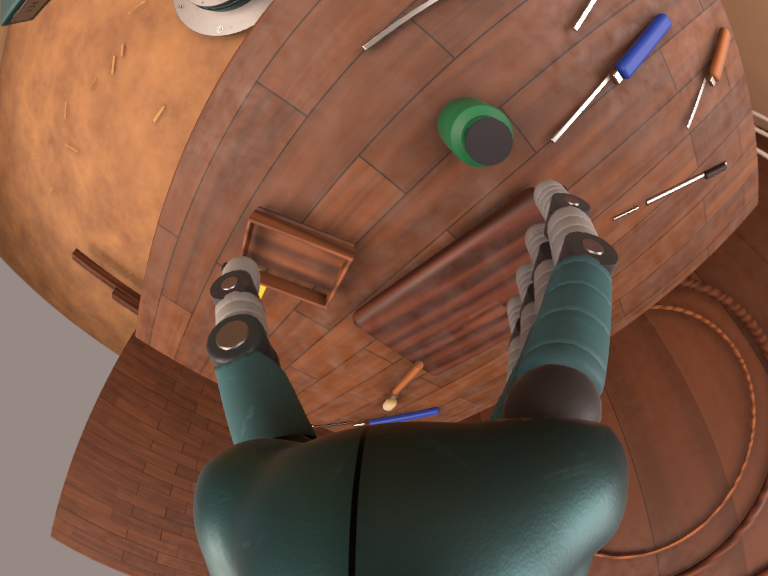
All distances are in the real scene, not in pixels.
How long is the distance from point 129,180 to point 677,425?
7.969 ft

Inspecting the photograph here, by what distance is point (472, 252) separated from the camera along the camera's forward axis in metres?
0.401

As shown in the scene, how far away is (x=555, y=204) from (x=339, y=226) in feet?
1.137

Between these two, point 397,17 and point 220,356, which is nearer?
point 220,356

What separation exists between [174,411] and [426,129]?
1.656 m

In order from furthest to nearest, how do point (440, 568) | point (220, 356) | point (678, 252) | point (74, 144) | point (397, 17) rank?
point (74, 144)
point (678, 252)
point (397, 17)
point (220, 356)
point (440, 568)

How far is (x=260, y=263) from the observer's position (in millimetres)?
447

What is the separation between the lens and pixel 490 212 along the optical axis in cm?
39.7

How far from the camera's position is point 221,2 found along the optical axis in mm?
520

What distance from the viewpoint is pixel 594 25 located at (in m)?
0.208

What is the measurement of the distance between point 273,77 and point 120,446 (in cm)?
159.7

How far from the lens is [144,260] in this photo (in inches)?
51.42

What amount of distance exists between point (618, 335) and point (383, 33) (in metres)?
1.302

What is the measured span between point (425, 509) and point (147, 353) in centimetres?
181.6

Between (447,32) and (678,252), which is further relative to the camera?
(678,252)

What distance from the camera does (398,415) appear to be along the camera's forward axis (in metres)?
0.775

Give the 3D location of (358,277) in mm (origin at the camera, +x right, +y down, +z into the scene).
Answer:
(-40, -16, 474)

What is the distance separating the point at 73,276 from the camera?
4.477ft

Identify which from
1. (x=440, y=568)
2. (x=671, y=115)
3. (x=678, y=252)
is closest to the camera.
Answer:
(x=440, y=568)

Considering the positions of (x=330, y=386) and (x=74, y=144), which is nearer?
(x=330, y=386)

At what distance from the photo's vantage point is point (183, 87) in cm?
78.8

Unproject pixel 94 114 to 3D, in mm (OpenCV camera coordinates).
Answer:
(-1318, -790, 758)

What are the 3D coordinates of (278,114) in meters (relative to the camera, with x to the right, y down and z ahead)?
(-0.127, -0.209, 0.309)
